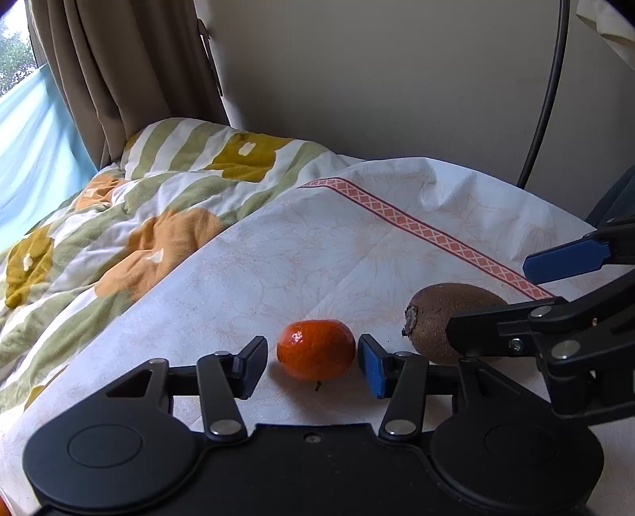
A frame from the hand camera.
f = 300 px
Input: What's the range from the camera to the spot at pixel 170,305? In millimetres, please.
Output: Roughly 201 mm
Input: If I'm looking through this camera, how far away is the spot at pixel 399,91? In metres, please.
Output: Roughly 0.615 m
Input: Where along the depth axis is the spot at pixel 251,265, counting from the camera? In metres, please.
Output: Roughly 0.218 m
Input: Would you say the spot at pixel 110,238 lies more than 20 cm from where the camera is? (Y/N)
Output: Y
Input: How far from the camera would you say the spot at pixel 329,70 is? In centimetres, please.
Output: Roughly 69.5 cm
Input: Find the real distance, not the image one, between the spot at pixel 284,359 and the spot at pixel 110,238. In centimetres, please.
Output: Roughly 60.2 cm
